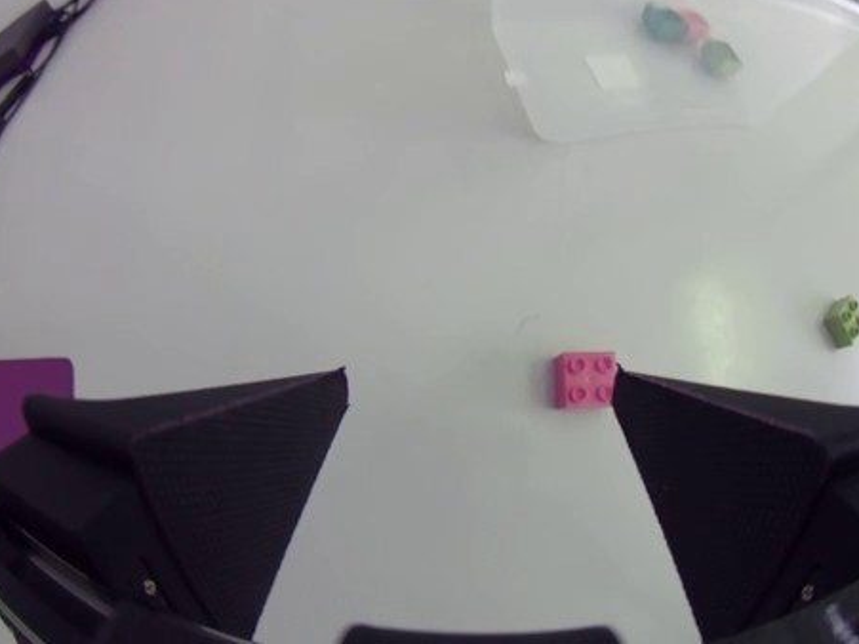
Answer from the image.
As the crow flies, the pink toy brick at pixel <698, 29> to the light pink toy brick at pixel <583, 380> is 21 cm.
